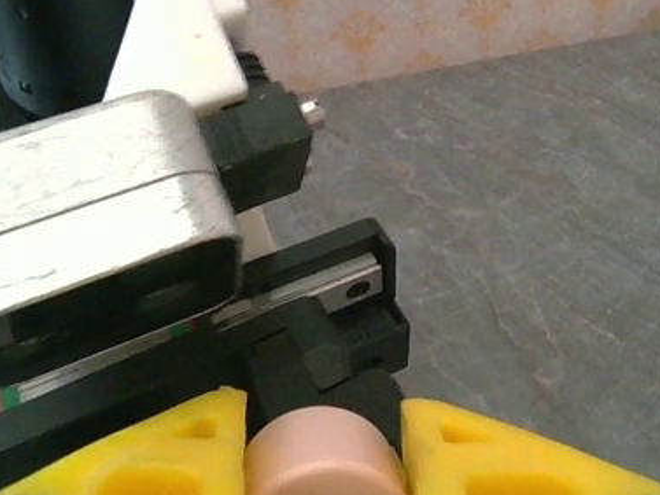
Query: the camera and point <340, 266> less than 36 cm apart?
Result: yep
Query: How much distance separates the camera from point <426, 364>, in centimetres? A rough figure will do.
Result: 41 cm
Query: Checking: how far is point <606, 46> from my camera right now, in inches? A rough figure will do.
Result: 27 in
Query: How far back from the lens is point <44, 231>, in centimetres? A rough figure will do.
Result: 8 cm
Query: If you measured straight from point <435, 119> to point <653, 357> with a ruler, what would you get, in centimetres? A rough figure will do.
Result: 30 cm
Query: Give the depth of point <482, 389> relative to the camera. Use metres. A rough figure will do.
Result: 0.39 m
